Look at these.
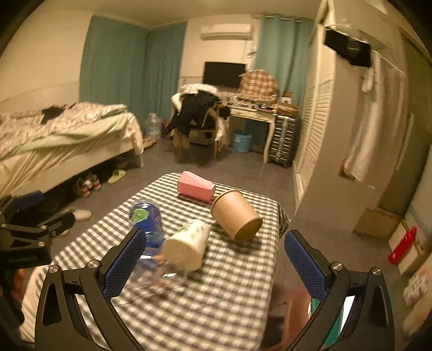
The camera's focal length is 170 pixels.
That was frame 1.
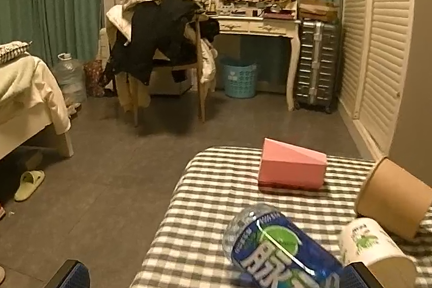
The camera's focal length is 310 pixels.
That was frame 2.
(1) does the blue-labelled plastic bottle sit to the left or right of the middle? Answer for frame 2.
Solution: right
